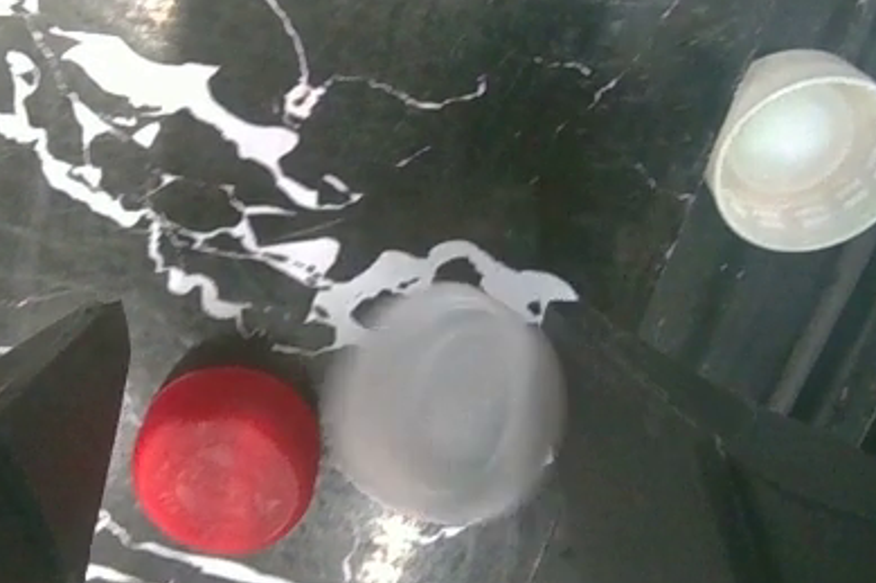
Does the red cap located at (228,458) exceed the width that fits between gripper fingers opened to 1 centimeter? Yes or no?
Yes

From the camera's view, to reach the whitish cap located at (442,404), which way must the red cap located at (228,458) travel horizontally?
Right

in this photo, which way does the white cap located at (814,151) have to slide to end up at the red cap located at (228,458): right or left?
Left

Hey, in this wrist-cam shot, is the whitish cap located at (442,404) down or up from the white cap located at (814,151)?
Down

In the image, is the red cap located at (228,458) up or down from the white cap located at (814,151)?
Down

